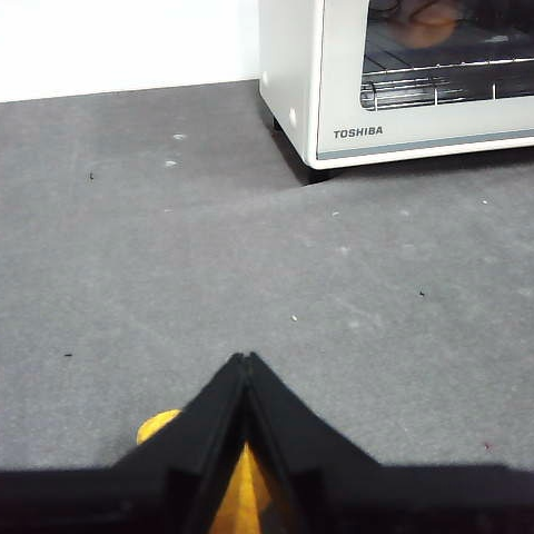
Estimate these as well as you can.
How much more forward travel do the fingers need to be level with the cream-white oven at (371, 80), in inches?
12.1 inches forward.
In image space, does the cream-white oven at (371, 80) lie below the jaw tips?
No.
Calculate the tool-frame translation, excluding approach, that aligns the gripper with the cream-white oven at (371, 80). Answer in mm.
You'd move 95 millimetres to the right and 69 millimetres up.
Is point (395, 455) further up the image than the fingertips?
No.
